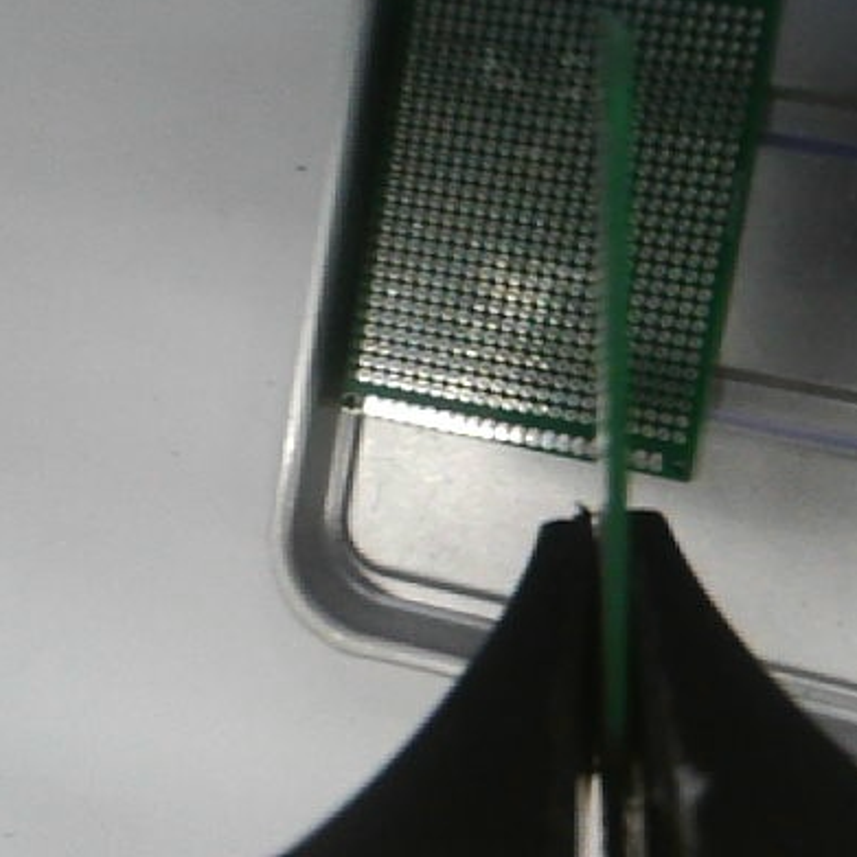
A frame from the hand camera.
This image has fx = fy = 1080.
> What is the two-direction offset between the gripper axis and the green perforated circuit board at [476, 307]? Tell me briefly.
22 mm to the left and 7 mm up.
